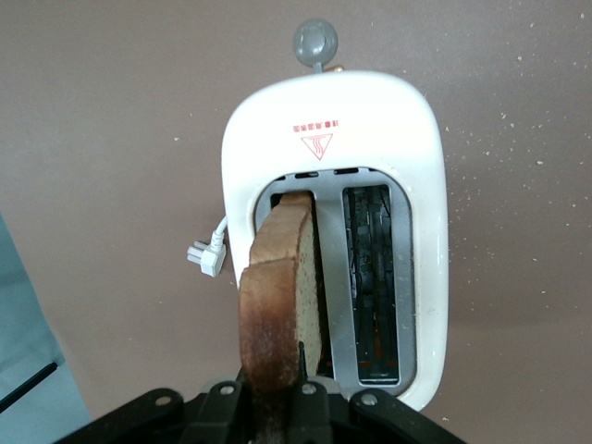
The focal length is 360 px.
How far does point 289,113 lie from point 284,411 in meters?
0.14

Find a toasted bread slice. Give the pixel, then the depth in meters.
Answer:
(277, 296), 0.140 meters

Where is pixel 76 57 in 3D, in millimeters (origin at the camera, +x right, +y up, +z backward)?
(-228, 172, -362)

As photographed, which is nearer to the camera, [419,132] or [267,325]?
[267,325]

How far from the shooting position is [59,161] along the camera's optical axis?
396mm

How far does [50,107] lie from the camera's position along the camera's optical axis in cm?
38.1

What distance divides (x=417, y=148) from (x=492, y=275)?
232 mm

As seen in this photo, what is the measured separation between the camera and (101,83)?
0.36 metres

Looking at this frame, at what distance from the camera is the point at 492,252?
1.144 feet

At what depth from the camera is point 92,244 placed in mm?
419

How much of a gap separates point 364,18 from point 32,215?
424mm

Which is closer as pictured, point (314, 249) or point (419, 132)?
point (419, 132)

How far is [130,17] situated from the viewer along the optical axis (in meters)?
0.34

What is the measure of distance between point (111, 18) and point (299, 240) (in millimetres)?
328

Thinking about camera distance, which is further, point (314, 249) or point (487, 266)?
point (487, 266)

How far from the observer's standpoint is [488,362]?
1.246 ft

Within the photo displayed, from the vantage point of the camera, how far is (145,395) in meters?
0.11

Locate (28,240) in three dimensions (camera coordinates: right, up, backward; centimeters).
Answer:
(-33.0, -1.7, -43.2)
